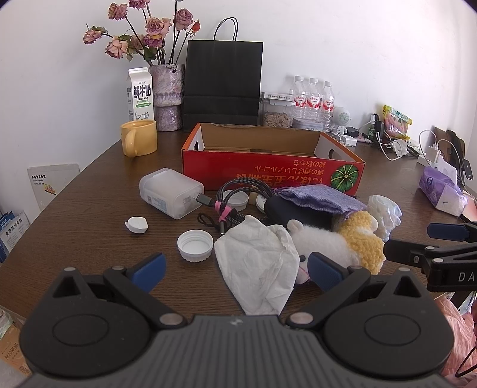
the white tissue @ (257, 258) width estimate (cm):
7.5
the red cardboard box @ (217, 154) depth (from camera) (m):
0.339
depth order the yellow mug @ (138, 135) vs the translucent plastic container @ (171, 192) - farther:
yellow mug
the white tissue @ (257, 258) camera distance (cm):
20.6
